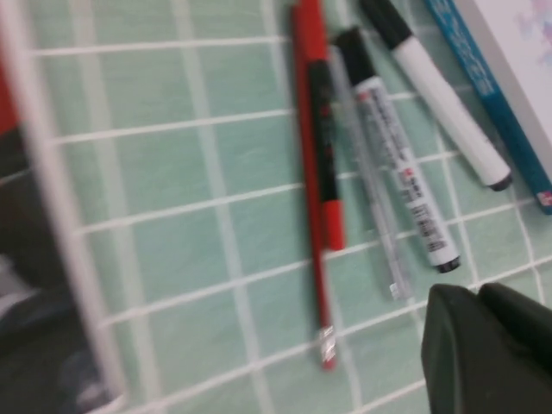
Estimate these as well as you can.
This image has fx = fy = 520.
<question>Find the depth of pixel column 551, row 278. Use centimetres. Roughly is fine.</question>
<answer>32</answer>
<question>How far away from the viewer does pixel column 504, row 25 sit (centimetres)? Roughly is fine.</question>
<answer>28</answer>
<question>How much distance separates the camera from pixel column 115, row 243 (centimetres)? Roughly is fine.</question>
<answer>22</answer>
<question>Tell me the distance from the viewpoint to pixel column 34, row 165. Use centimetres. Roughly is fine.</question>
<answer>21</answer>
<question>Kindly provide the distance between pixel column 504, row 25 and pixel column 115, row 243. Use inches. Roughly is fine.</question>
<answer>9</answer>
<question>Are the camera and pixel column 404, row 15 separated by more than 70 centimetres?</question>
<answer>Nope.</answer>
